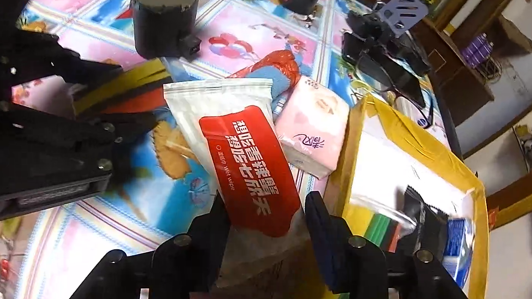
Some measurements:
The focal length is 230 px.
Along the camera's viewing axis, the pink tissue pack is 18 cm out.
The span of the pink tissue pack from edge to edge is 6 cm.
